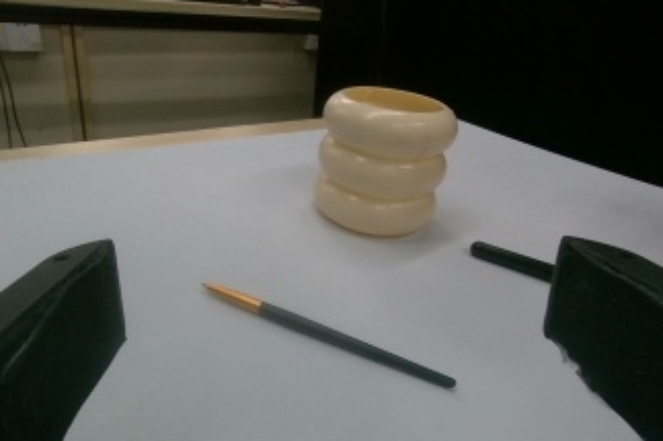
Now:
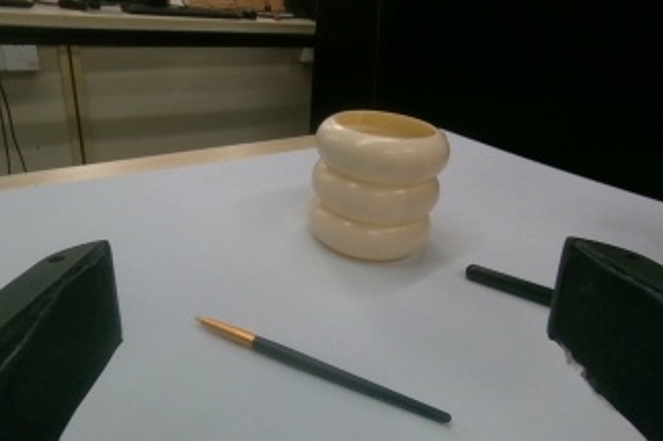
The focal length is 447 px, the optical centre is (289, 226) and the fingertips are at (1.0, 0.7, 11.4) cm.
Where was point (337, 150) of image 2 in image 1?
[345, 123]
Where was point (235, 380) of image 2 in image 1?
[241, 344]
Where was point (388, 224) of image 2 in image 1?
[395, 199]
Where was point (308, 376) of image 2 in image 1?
[315, 341]
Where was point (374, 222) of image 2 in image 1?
[381, 197]
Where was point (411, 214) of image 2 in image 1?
[417, 190]
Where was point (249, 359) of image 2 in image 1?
[256, 325]
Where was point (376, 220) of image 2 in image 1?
[383, 195]
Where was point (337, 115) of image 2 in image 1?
[345, 91]
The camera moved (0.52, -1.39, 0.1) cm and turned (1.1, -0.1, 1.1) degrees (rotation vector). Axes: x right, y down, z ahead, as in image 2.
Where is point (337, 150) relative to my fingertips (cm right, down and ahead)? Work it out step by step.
In image 1: (345, 123)
Lens distortion: small
Without the rotation = (345, 123) rotated by (-1.1, 0.1, -1.1) degrees = (344, 131)
Disparity in y = 131 − 150 = -19 px
Pixels from centre = 131 − 226 = -95 px
Depth = (focal length × move down − pixels from centre × move ahead) / disparity = (447 × (-1.39) − (-95) × 0.1) / (-19) = (-621.33 − (-9.5)) / (-19) = -611.83 / (-19) = 32.2 cm
Right of the camera = (x − centre x) × depth / focal length = (337 − 289) × 32.2 / 447 = 3.5 cm
Down from the camera = (y − centre y) × depth / focal length = (150 − 226) × 32.2 / 447 = -5.5 cm
From the fingertips = (right, down, depth) − fingertips = (3.5, -5.5, 32.2) − (1.0, 0.7, 11.4) = (2.5, -6.2, 20.8) cm
If I closed now, would that point be between the fingertips? no
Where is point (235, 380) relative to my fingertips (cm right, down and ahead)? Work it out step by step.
In image 1: (241, 344)
Lens distortion: small
Without the rotation = (241, 344) rotated by (-1.1, 0.1, -1.1) degrees = (244, 354)
Disparity in y = 354 − 380 = -26 px
Pixels from centre = 354 − 226 = 128 px
Depth = (focal length × move down − pixels from centre × move ahead) / disparity = (447 × (-1.39) − 128 × 0.1) / (-26) = (-621.33 − 12.8) / (-26) = -634.13 / (-26) = 24.4 cm
Right of the camera = (x − centre x) × depth / focal length = (235 − 289) × 24.4 / 447 = -2.9 cm
Down from the camera = (y − centre y) × depth / focal length = (380 − 226) × 24.4 / 447 = 8.4 cm
From the fingertips = (right, down, depth) − fingertips = (-2.9, 8.4, 24.4) − (1.0, 0.7, 11.4) = (-3.9, 7.7, 13.0) cm
If I closed now, would that point be between the fingertips? no
